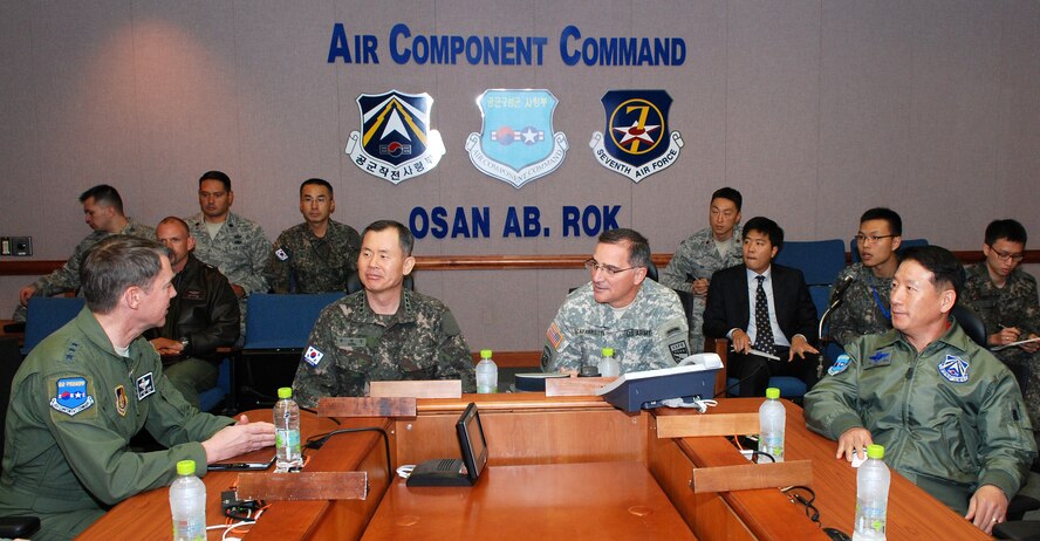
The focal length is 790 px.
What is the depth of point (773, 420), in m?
2.018
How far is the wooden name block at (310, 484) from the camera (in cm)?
164.9
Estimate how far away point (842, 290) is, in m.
3.506
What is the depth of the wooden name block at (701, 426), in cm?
202.9
